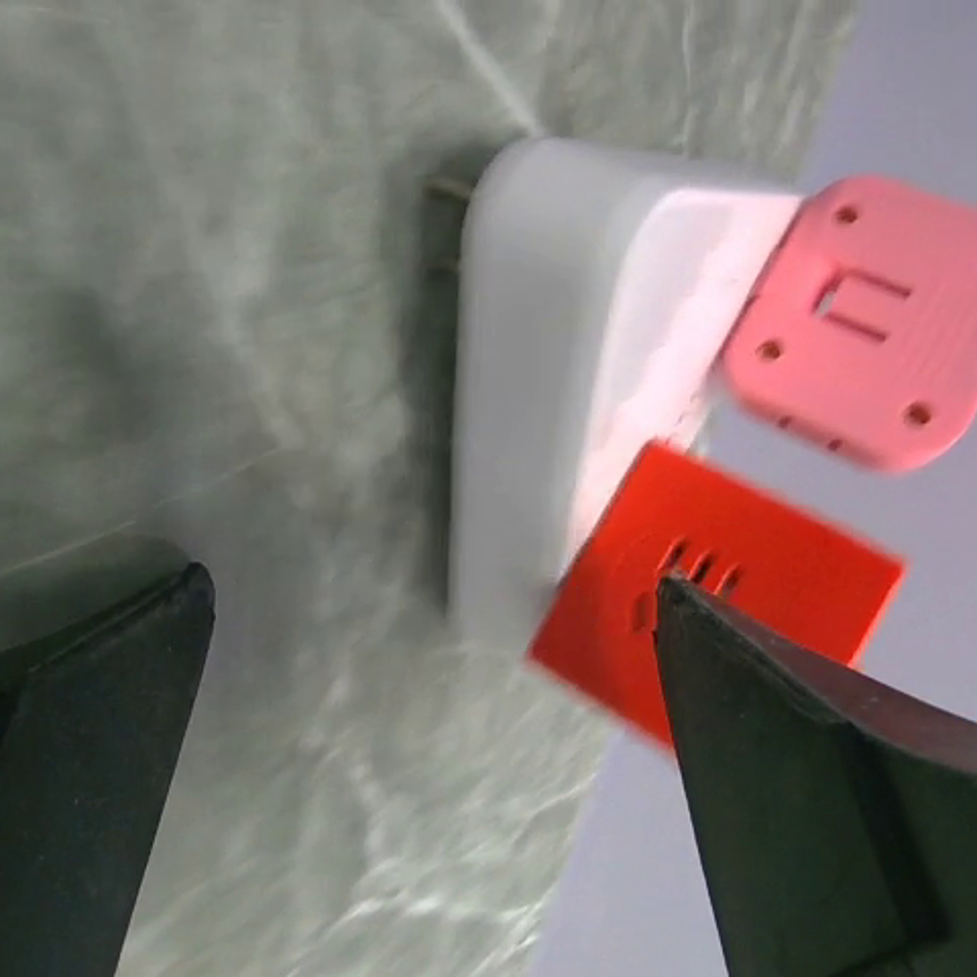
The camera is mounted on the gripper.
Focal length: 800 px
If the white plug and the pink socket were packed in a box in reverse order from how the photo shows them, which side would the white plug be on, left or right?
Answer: right
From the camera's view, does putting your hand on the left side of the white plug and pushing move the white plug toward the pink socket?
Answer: yes
